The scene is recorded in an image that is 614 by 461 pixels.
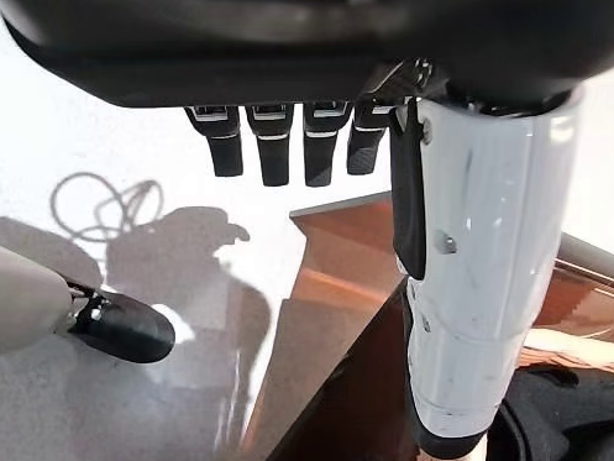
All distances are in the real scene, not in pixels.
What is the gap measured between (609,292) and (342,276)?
0.349 m

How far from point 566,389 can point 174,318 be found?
44.2 centimetres

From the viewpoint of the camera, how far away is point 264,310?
0.564 meters

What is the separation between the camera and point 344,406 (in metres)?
0.303

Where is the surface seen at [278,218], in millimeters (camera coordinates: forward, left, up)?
(594, 43, 19)

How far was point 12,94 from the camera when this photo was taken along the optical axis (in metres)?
0.480

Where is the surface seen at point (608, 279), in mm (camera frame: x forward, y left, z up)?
(312, -229, -37)

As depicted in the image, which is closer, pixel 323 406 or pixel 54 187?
pixel 323 406

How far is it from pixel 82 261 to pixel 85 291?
0.065 meters

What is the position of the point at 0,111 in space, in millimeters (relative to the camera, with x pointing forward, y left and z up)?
(472, 378, 146)

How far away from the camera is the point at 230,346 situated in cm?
53.9

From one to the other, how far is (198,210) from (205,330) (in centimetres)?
16.2

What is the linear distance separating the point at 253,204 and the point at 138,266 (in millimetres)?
177

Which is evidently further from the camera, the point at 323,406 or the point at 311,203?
the point at 311,203

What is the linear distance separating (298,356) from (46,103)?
1.561 ft

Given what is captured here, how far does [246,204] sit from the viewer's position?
57.8 centimetres

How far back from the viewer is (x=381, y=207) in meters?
0.362

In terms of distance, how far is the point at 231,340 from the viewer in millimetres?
541

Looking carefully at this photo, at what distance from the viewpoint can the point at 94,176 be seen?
504 millimetres

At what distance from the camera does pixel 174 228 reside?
1.751 feet

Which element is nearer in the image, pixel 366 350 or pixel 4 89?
pixel 366 350
